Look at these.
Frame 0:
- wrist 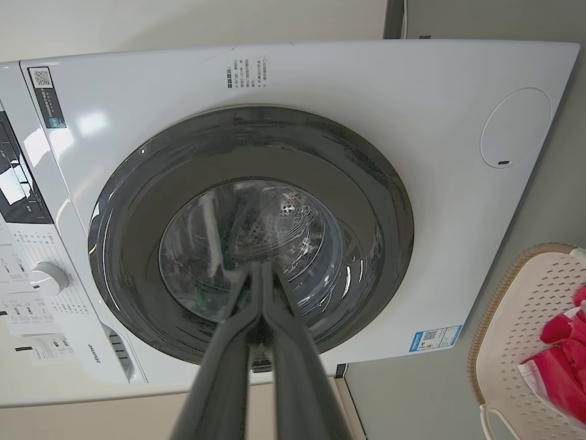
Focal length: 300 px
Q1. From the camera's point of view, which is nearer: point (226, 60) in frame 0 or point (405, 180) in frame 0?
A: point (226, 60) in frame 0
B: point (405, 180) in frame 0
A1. A: point (226, 60) in frame 0

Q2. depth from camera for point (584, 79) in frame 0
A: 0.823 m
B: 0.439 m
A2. B: 0.439 m

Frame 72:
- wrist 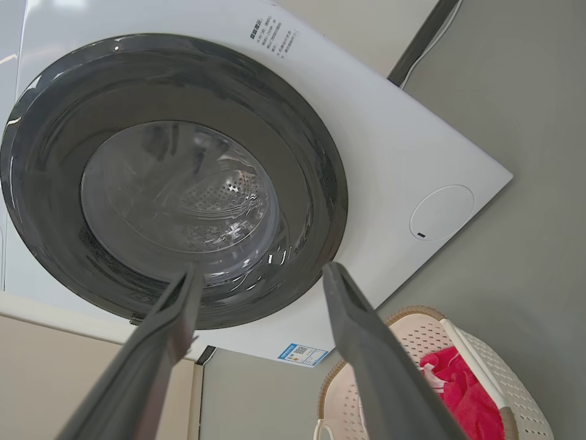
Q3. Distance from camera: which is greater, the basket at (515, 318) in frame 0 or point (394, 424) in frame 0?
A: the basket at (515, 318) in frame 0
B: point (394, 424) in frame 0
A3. B: point (394, 424) in frame 0

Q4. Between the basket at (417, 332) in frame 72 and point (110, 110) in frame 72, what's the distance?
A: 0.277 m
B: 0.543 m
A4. B: 0.543 m

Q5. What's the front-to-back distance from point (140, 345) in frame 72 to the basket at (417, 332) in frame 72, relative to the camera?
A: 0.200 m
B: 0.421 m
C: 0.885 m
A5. B: 0.421 m

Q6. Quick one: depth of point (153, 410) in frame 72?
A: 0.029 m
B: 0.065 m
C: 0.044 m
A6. B: 0.065 m

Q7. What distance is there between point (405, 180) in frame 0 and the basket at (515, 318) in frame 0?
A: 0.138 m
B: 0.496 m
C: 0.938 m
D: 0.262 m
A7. D: 0.262 m

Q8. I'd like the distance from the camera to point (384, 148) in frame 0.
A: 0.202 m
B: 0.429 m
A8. B: 0.429 m

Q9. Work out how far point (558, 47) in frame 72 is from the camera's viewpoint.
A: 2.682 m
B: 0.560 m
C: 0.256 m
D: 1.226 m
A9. B: 0.560 m

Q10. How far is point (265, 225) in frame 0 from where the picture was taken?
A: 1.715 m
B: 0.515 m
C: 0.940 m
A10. B: 0.515 m

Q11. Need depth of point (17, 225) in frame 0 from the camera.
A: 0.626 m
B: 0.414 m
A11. B: 0.414 m

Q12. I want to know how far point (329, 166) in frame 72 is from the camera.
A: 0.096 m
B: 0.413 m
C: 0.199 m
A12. B: 0.413 m

